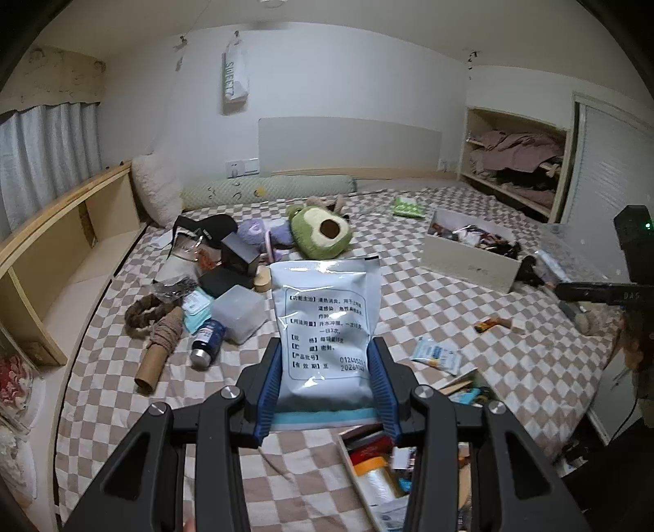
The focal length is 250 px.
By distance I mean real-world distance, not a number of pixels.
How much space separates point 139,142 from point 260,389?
55.87 inches

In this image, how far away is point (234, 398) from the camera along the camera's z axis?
0.072 meters

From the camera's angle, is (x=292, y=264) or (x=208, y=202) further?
(x=208, y=202)

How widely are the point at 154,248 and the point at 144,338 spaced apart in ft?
1.448

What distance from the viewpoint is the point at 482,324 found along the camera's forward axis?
510 mm

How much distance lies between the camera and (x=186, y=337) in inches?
18.47

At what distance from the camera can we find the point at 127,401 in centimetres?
30.9

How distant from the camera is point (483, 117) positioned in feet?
4.247

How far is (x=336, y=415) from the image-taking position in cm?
10.0

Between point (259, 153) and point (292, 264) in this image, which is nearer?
point (292, 264)

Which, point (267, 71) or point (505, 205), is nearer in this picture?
point (267, 71)

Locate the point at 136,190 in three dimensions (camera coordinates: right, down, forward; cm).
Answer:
(-77.3, -36.9, 76.8)

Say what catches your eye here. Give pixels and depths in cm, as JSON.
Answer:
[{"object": "open container", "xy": [393, 471], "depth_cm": 24.9}, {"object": "white sachet", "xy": [327, 327], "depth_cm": 12.1}]

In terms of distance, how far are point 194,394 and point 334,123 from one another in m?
1.346

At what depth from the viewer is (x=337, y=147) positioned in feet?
4.097

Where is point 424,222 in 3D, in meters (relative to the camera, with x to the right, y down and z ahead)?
(0.428, -0.247, 1.001)

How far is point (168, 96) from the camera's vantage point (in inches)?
31.39

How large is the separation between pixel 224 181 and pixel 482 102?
5.631 ft
